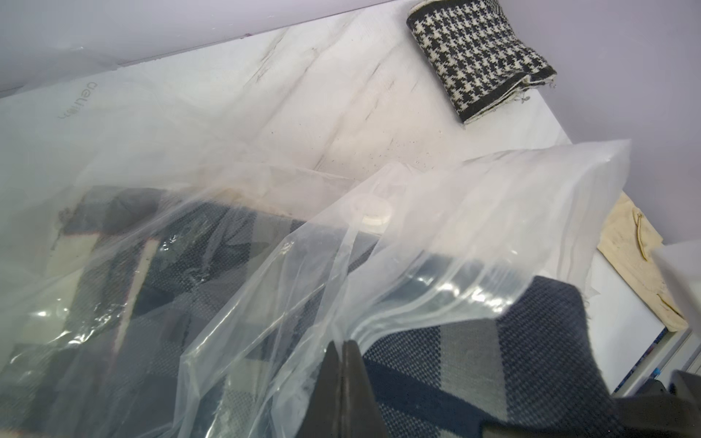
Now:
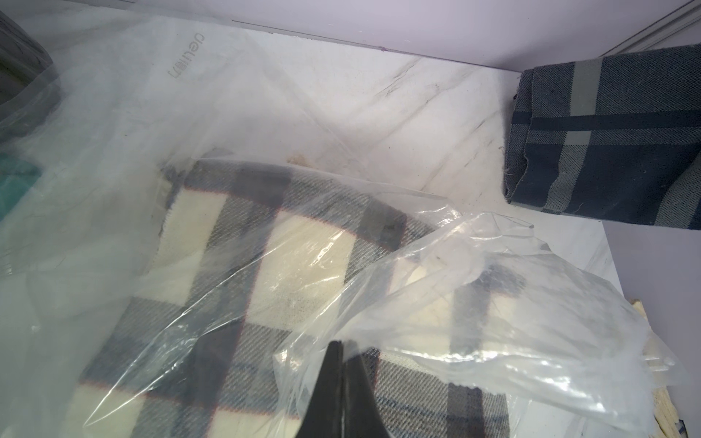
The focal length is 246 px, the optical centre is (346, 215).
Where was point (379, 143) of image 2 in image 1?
[260, 131]
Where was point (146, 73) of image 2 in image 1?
[4, 155]
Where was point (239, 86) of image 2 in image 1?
[97, 132]
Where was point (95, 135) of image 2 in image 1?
out of view
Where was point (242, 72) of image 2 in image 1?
[97, 118]
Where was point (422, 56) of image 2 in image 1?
[290, 25]
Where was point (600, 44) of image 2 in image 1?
out of view
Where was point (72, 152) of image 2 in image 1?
out of view
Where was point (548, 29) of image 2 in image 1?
out of view
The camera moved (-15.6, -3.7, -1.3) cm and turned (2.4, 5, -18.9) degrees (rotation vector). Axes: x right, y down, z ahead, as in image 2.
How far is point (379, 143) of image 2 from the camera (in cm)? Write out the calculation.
Same point in image 1: (260, 131)
Lens distortion: small
Corrected for the turn = (260, 131) rotated by (-2.4, -5, 18.9) degrees = (268, 113)
Shift in x = 268 - 379 = -111 px
Pixels from centre = 268 - 346 = -78 px
Depth = (focal length · move right - pixels from centre · move ahead) / shift = (246 · (-15.6) - (-78) · (-1.3)) / (-111) = (-3837.6 - 101.4) / (-111) = -3939 / (-111) = 35.5 cm
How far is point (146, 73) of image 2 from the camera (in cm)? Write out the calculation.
Same point in image 1: (4, 155)
Lens distortion: small, but non-square pixels can throw off triangulation
Depth by eye ≈ 26.0 cm
